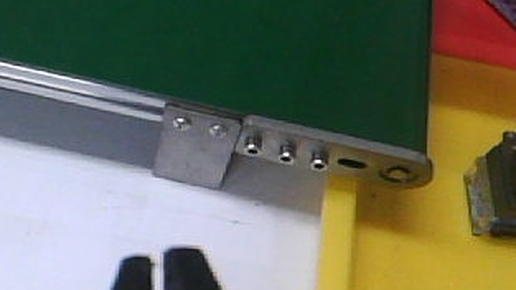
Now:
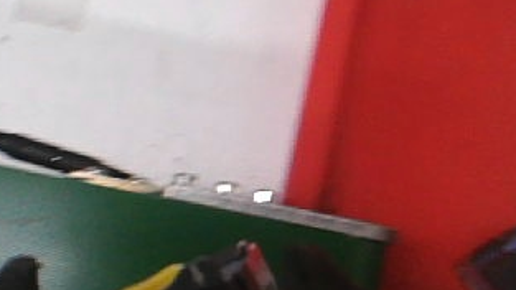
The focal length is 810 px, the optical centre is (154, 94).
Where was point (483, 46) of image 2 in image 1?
out of view
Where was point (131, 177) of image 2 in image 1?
out of view
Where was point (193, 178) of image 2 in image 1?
out of view
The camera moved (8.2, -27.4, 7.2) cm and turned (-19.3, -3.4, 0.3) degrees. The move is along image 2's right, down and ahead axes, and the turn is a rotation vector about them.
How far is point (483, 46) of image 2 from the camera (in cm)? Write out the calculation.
Same point in image 1: out of view, so can't triangulate
Depth by eye ~ 34.8 cm
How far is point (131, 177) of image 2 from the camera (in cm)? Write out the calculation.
Same point in image 1: out of view, so can't triangulate
Depth by eye ~ 33.2 cm
